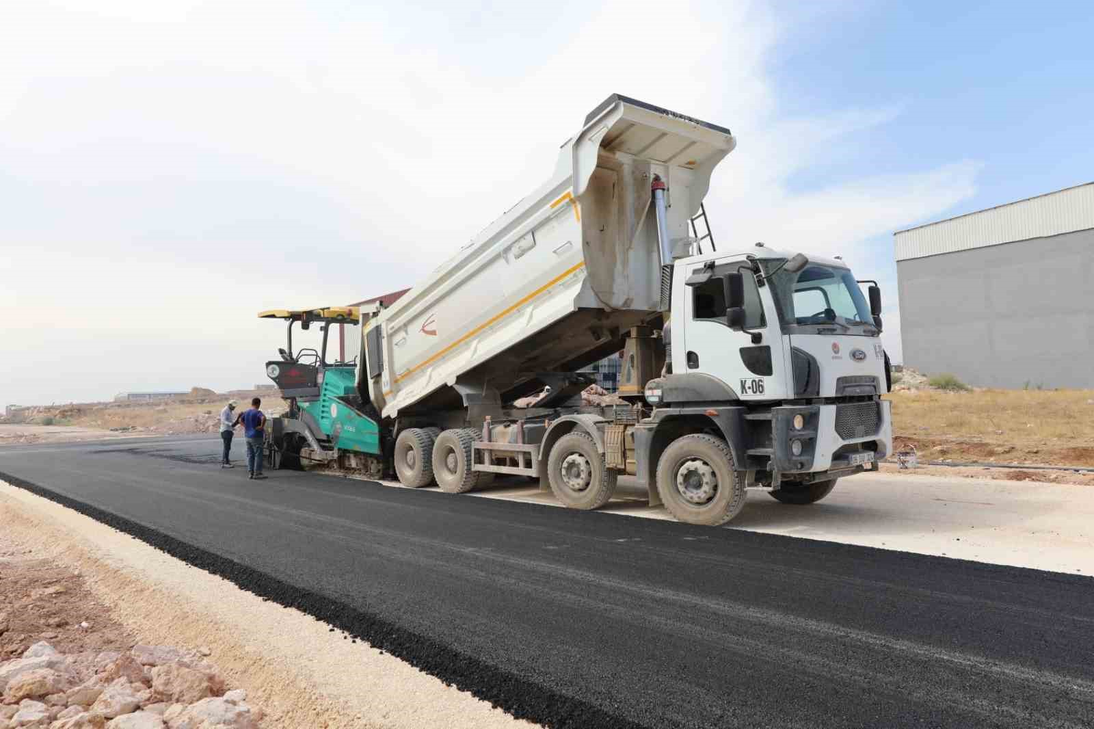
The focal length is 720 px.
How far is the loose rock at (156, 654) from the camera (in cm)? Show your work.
Edge pixels: (131, 655), (187, 657)
Actual size ≈ 28.2 cm
Size in pixels = √((187 - 131)² + (657 - 655)²) = 56 px
Depth = focal length · actual size / size in pixels = 720 · 28.2 / 56 = 362.6 cm
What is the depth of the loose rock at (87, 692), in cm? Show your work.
Edge pixels: (65, 703), (104, 684)
Actual size ≈ 18.4 cm
Size in pixels = √((104 - 65)² + (703 - 684)²) = 43 px
Depth = focal length · actual size / size in pixels = 720 · 18.4 / 43 = 308.1 cm
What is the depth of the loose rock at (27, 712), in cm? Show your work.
Edge pixels: (11, 716), (51, 716)
Actual size ≈ 16.1 cm
Size in pixels = 51 - 11 = 40 px
Depth = focal length · actual size / size in pixels = 720 · 16.1 / 40 = 289.8 cm
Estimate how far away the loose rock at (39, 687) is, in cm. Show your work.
Edge pixels: (3, 691), (67, 679)
Actual size ≈ 27.7 cm
Size in pixels = √((67 - 3)² + (691 - 679)²) = 65 px
Depth = focal length · actual size / size in pixels = 720 · 27.7 / 65 = 306.8 cm
